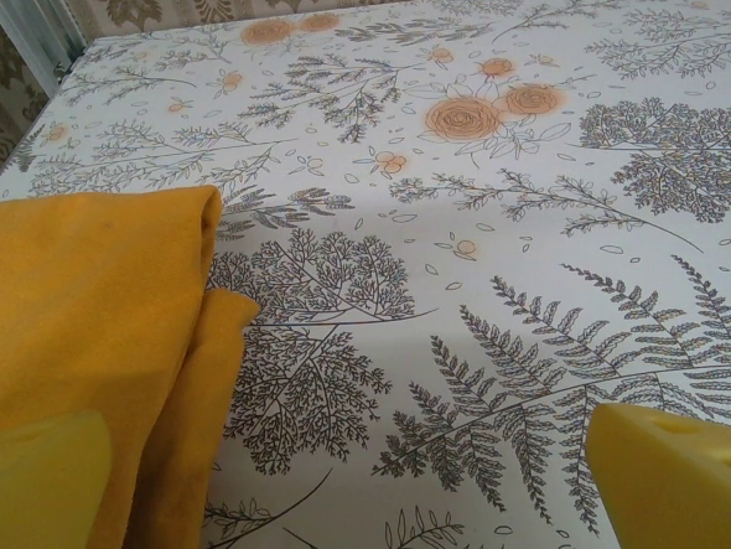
Q: so is the cloth at (74,307) left of the tool tip or what
(yes/no)
A: yes
Q: Please tell me the depth of the cloth at (74,307) as seen from the camera. No need to be exact. Write numbers in words.
A: thirteen centimetres
